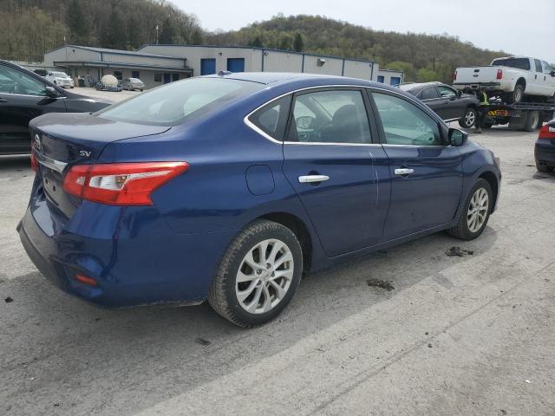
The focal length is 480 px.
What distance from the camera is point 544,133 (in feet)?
29.0

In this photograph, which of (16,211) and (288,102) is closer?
(288,102)

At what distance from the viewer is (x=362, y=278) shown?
4.03 meters

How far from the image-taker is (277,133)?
3086 mm

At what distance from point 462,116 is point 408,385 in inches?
590

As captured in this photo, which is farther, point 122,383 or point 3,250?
point 3,250

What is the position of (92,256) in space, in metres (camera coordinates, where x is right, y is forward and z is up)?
(-0.94, 2.45, -0.25)

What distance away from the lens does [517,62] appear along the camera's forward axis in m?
18.7

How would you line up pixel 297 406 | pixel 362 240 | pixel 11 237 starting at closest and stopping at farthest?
pixel 297 406 → pixel 362 240 → pixel 11 237

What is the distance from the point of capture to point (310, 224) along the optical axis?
10.6ft

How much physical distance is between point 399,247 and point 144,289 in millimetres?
2978

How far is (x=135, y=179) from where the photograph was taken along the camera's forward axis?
8.07ft

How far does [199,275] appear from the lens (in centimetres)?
273

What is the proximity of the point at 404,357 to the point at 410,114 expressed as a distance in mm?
2158

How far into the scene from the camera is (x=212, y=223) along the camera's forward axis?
106 inches

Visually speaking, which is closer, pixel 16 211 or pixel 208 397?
pixel 208 397

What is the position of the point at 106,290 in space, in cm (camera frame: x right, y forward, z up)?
(-89, 249, -43)

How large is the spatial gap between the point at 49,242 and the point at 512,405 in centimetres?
264

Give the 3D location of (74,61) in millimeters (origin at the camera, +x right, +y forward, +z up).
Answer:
(-28368, 67062, 20384)

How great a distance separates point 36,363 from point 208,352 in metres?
0.94

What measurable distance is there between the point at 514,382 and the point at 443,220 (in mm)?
2021

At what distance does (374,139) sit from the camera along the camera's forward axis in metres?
3.71

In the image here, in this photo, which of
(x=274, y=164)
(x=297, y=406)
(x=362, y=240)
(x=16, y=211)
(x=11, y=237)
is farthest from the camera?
(x=16, y=211)
